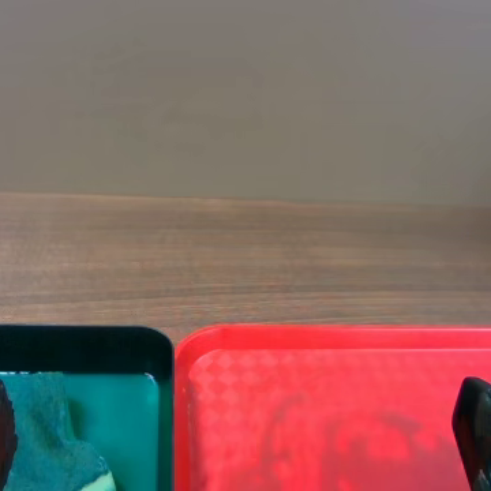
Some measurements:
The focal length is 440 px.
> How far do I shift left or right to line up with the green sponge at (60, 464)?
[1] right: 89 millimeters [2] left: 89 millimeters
2
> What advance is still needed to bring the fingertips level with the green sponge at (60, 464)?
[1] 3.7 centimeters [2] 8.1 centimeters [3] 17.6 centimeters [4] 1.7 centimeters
2
